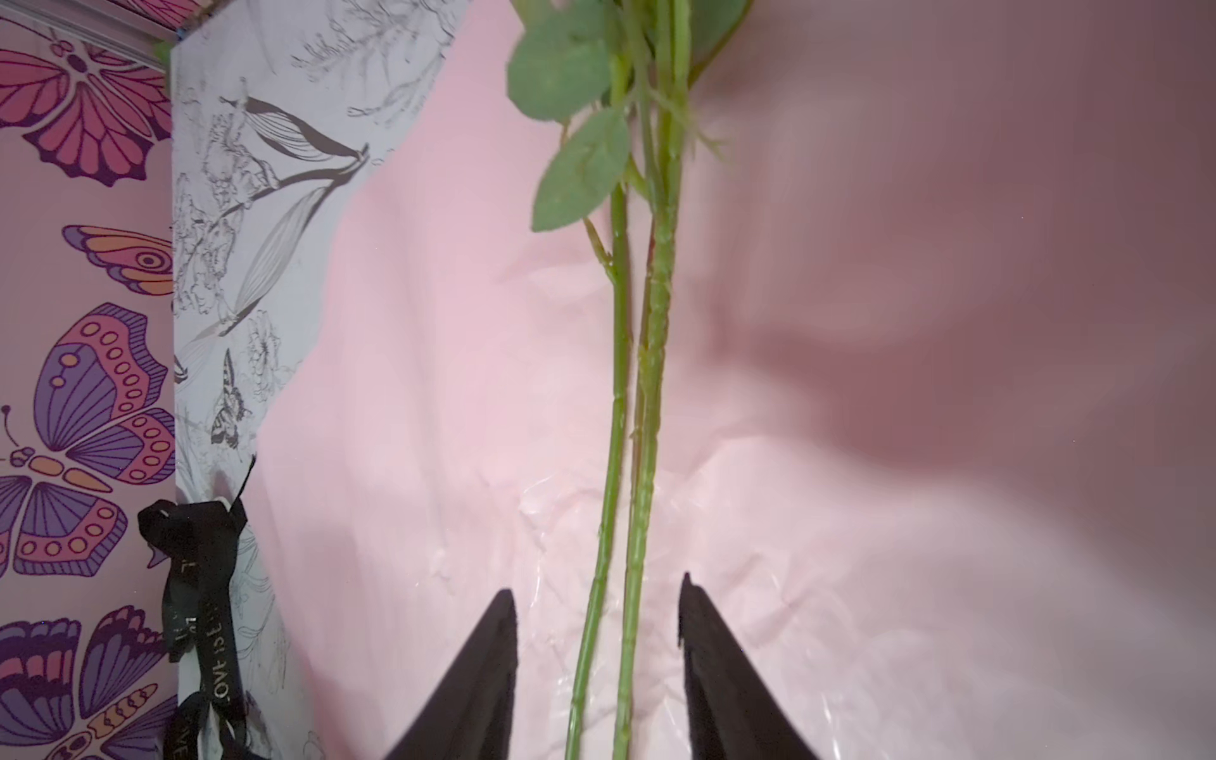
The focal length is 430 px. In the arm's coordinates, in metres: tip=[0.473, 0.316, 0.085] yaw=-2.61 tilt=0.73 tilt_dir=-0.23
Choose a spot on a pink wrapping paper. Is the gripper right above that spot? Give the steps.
Pink wrapping paper: pixel (939, 476)
Going straight down, the gripper lands at: (693, 526)
Gap right in the image ≈ 0.068 m
Gap up in the image ≈ 0.024 m
Image right, in the arm's axes = (cos(yaw), sin(yaw)) = (cos(-2.61), sin(-2.61)) = (-0.862, -0.507)
Image up, in the arm's axes = (-sin(yaw), cos(yaw)) = (0.507, -0.862)
Move = gap right × image right + gap up × image up = 0.068 × (-0.862, -0.507) + 0.024 × (0.507, -0.862) = (-0.046, -0.055) m
Target = tip + move = (0.473, 0.316) + (-0.046, -0.055) = (0.427, 0.261) m
Length of the move = √((-0.046)² + (-0.055)²) = 0.072 m
Lined up (within 0.02 m)? 0.072 ≥ 0.02, so no
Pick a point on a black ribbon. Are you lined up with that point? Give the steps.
Black ribbon: pixel (192, 531)
Going straight down, the gripper lands at: (693, 526)
Gap right in the image ≈ -0.415 m
Gap up in the image ≈ -0.069 m
Image right, in the arm's axes = (cos(yaw), sin(yaw)) = (cos(-2.61), sin(-2.61)) = (-0.862, -0.507)
Image up, in the arm's axes = (-sin(yaw), cos(yaw)) = (0.507, -0.862)
Move = gap right × image right + gap up × image up = -0.415 × (-0.862, -0.507) + (-0.069) × (0.507, -0.862) = (0.323, 0.270) m
Target = tip + move = (0.473, 0.316) + (0.323, 0.270) = (0.796, 0.586) m
Length of the move = √(0.323² + 0.270²) = 0.421 m
Lined up (within 0.02 m)? 0.421 ≥ 0.02, so no
